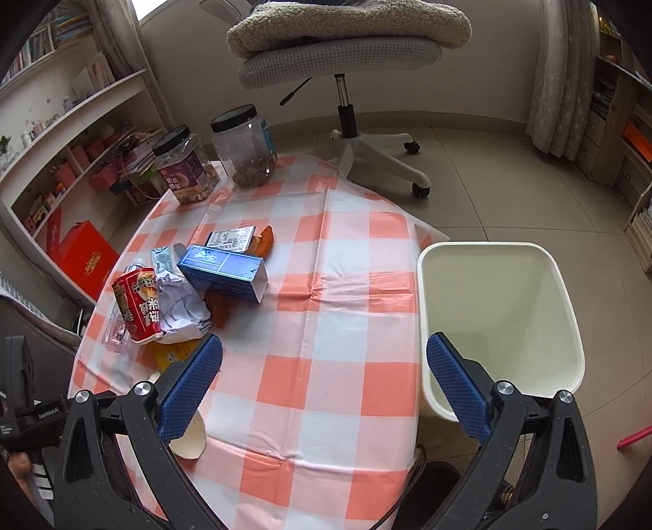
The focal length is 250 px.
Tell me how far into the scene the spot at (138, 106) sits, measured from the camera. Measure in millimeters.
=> 923 mm.
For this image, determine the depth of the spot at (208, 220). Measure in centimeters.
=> It's 44.5 cm away.
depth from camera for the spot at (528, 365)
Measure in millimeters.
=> It's 288 mm away.
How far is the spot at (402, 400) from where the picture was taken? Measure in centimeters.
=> 21.2 cm or so.
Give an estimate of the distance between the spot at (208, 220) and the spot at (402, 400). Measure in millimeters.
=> The distance is about 441 mm.
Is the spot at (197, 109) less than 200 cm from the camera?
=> Yes.
